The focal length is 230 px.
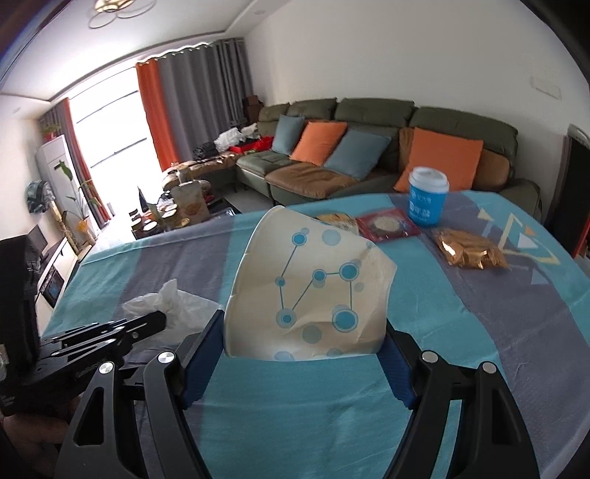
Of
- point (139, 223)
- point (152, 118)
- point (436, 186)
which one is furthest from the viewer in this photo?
point (152, 118)

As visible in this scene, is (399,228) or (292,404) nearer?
(292,404)

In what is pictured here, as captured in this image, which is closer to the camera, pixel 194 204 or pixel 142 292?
pixel 142 292

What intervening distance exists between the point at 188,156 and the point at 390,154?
122.52 inches

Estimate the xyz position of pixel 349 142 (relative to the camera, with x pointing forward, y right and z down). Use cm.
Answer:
(142.0, 37.1, -80.0)

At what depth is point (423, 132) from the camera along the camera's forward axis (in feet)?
3.248

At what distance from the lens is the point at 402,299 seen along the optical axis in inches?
8.10

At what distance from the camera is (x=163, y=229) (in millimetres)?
967

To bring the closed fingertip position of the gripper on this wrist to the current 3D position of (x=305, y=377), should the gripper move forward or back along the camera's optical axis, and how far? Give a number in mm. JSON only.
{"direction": "forward", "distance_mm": 32}

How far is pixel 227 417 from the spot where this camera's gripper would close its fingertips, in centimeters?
10.4

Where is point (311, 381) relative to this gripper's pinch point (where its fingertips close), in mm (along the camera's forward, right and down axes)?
(29, 10, 62)

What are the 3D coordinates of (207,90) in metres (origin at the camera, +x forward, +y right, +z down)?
(2.673, -1.418, -2.640)

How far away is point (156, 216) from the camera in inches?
39.55

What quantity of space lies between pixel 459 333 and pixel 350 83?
7.119 ft

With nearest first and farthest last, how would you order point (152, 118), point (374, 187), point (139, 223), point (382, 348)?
point (382, 348), point (139, 223), point (374, 187), point (152, 118)

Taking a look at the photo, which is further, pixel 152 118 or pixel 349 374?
pixel 152 118

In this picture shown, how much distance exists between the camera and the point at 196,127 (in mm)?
2929

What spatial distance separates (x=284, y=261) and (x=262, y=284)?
15 mm

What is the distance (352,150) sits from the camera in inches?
54.77

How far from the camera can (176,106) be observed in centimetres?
257.5

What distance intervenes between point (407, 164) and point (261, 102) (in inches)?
113.95

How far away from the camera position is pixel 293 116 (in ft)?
6.605

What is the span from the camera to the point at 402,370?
7.3 cm

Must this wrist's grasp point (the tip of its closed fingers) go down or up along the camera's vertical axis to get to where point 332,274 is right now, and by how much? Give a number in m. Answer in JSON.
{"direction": "up", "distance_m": 0.028}

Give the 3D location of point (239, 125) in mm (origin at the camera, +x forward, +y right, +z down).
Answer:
(3045, -902, -2043)

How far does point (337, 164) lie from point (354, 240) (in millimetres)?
1510

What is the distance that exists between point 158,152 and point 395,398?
12.722ft
